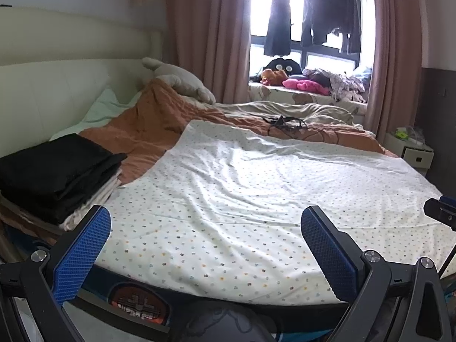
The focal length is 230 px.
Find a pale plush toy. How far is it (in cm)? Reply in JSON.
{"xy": [179, 78], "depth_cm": 138.4}
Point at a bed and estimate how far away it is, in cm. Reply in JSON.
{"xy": [27, 89], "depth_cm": 73.1}
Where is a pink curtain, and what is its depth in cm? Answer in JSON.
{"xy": [210, 7], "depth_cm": 174.5}
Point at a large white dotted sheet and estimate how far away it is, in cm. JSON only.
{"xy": [258, 198], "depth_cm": 65.2}
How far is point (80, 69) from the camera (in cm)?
107.1
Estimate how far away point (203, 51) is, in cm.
189.7
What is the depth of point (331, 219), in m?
0.54
